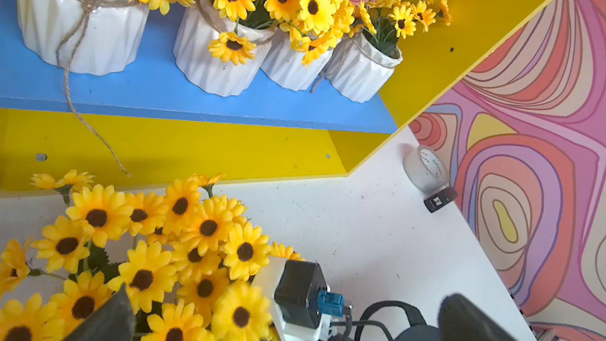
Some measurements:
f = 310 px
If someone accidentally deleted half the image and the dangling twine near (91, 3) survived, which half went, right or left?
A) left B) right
B) right
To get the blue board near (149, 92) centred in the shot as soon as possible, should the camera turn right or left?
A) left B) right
A) left
